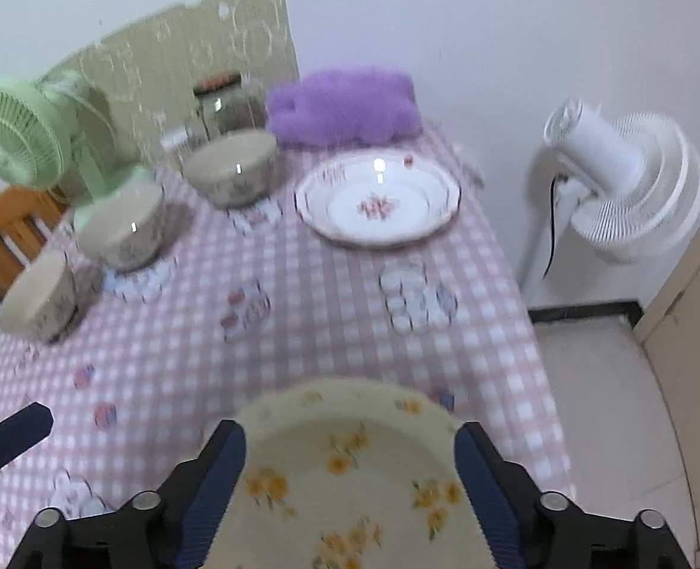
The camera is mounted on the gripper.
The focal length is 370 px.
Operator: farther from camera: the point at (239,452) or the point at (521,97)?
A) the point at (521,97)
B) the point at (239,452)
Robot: A
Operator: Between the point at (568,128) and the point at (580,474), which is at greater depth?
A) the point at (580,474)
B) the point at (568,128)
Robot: A
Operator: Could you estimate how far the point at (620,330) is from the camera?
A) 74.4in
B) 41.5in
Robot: B
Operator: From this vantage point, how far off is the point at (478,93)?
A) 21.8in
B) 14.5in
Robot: A
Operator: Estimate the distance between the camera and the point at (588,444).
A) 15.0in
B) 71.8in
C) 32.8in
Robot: C
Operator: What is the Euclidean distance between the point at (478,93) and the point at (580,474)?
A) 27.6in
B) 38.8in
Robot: B
